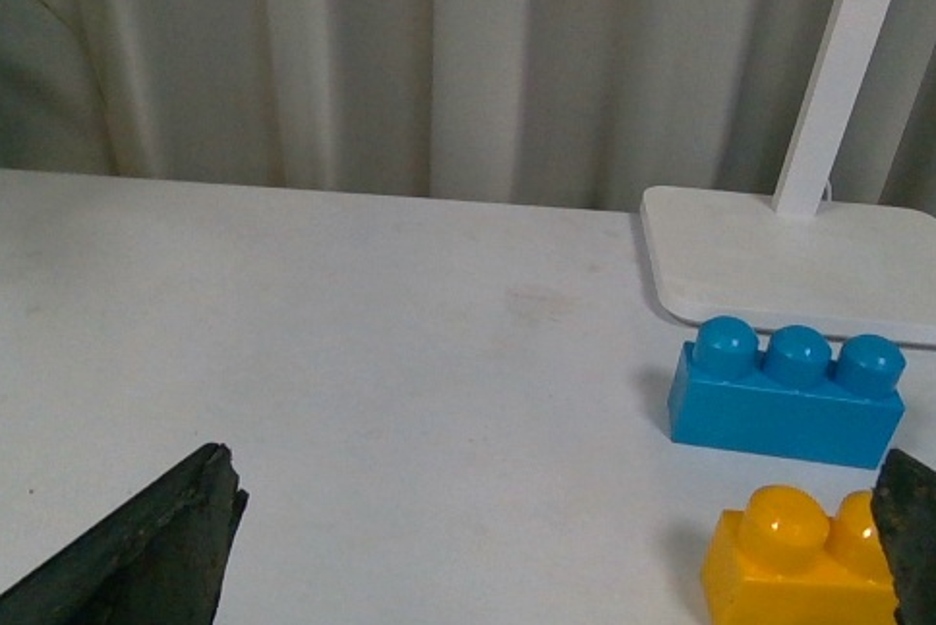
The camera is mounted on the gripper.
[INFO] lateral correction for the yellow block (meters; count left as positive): -0.096
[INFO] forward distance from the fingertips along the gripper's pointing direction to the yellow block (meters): 0.100
